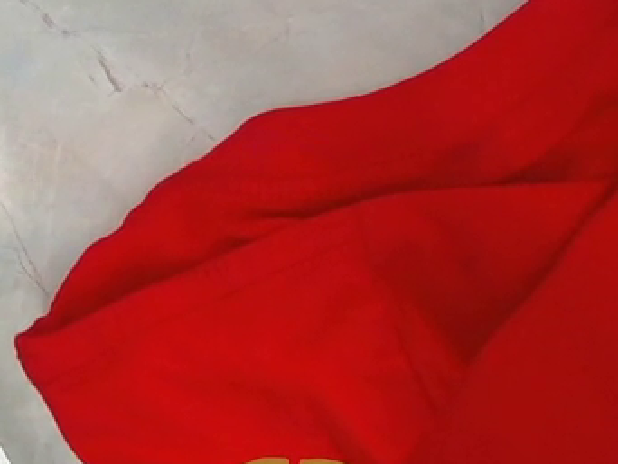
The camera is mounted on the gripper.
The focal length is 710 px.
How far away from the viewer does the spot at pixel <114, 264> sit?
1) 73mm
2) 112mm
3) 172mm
3) 172mm
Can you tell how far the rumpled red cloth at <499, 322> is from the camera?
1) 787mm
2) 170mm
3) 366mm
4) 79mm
2) 170mm
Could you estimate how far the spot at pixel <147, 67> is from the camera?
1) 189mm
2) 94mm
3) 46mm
1) 189mm
